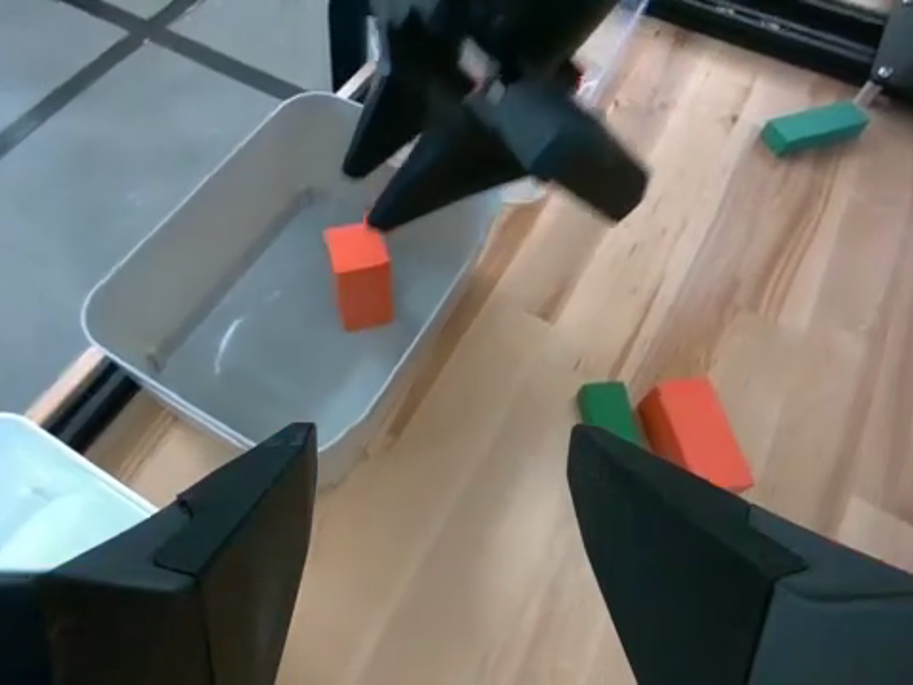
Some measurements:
Input: Width of the red-orange block located at (352, 240) please. [mm] A rough figure will do.
Output: 29
Input: For the log: distance between the red-orange block located at (352, 240) and the green block located at (818, 126)? [mm] A rough figure will do.
Output: 364
